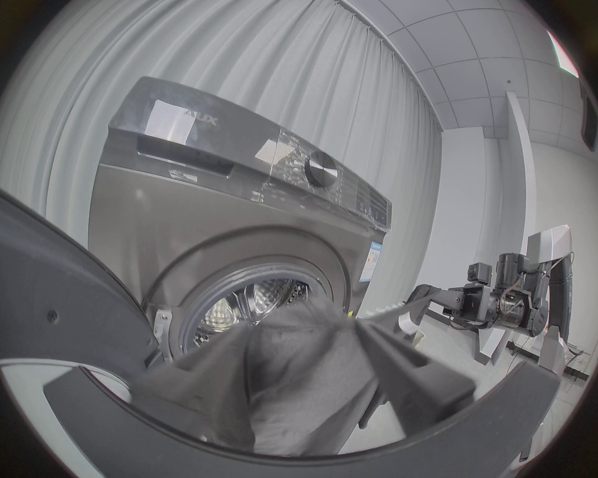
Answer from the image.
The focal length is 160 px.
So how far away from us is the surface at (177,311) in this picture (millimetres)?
189 mm
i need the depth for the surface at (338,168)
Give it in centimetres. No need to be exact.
28 cm
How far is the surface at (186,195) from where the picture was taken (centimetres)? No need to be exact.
16 cm
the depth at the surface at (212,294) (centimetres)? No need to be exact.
21 cm
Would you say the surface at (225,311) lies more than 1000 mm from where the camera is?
no
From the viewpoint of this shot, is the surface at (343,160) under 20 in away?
no
